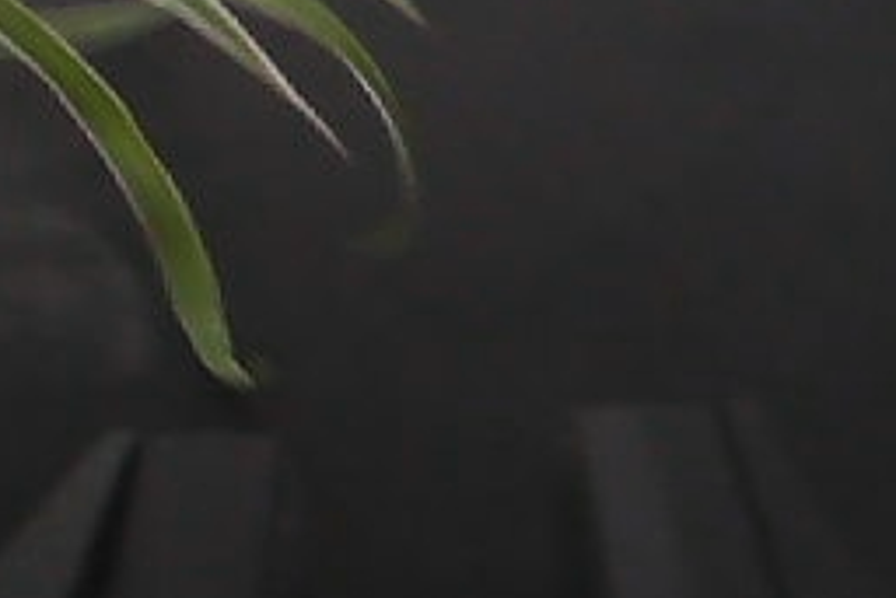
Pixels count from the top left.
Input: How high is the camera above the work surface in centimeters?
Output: 32.8 centimeters.
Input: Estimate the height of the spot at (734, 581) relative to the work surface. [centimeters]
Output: 24.7 centimeters.
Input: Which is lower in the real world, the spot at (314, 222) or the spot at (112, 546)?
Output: The spot at (314, 222).
